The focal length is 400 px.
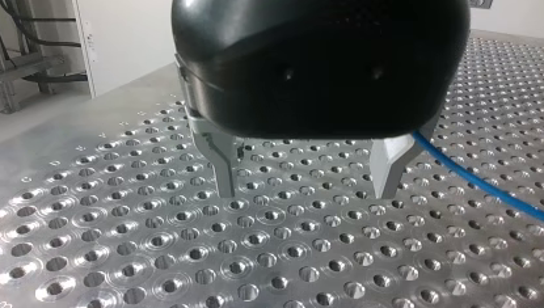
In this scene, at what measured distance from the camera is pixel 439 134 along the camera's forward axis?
299 mm

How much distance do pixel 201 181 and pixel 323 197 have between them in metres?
0.07

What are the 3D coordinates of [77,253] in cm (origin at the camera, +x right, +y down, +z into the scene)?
(-8.5, 4.4, 17.6)

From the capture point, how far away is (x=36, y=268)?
167 mm

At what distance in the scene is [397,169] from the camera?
0.536 ft

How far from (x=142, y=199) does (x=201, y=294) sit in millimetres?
72

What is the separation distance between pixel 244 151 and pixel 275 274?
107 mm

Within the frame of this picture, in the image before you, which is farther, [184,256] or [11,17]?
[11,17]

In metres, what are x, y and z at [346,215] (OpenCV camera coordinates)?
(0.039, 0.033, 0.209)

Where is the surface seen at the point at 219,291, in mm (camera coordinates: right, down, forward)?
(-21, 56, 162)

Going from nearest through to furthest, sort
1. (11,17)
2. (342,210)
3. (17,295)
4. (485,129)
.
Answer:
(17,295), (342,210), (485,129), (11,17)

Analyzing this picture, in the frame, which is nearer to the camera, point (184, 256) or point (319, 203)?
point (184, 256)

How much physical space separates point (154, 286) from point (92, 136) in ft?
0.46

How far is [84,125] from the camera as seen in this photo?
0.28m

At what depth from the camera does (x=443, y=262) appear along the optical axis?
183 mm

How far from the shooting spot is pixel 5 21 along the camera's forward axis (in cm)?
177.0

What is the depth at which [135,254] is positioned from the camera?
0.18 meters

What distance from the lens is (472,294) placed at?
0.17 meters

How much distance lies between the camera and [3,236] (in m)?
0.18

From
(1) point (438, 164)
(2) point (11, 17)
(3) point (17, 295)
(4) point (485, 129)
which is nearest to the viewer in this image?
(3) point (17, 295)

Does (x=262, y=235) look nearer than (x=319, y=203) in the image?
Yes

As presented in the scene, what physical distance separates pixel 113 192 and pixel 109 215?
0.067 feet

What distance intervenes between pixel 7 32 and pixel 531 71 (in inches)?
80.18
